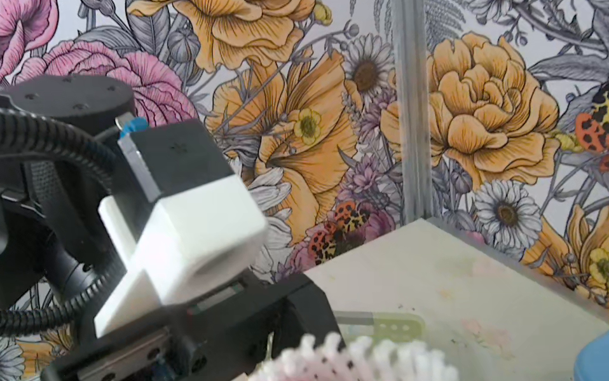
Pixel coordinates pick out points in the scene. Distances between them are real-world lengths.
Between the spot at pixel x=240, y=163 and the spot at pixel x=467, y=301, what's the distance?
42 cm
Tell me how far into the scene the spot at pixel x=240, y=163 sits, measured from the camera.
76 cm
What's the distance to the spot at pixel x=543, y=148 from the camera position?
71 cm
